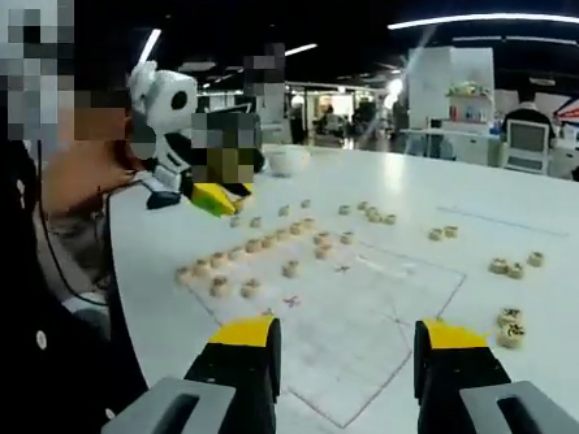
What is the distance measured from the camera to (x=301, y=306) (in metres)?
0.285

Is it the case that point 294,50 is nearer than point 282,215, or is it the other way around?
point 282,215

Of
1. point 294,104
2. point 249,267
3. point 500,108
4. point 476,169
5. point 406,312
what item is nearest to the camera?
point 406,312

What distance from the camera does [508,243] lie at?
328mm

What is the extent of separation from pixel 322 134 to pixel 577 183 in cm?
518.1

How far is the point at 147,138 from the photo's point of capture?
0.889 feet

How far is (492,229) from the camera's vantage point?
381 millimetres

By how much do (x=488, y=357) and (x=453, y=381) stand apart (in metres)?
0.016

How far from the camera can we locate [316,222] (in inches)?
19.62

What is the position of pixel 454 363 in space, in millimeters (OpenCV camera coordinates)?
(48, 48, 66)

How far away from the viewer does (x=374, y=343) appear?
8.60 inches

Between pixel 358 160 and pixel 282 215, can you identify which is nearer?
pixel 282 215

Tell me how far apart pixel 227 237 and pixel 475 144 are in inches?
122.63

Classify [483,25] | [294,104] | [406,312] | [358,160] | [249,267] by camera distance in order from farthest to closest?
[294,104] → [483,25] → [358,160] → [249,267] → [406,312]

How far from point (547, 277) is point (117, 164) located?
22.63 inches

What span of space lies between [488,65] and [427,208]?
3.962m

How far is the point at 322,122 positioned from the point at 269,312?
18.149 feet

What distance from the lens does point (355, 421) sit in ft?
0.488

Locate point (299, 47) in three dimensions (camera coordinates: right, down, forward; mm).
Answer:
(61, -3250, 4581)

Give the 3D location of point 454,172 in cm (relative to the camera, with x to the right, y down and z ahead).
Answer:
(55.1, -14.6, 79.3)

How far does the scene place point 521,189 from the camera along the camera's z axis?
56.1 cm

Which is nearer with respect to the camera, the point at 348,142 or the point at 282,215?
the point at 282,215

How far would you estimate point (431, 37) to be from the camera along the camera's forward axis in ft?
12.289
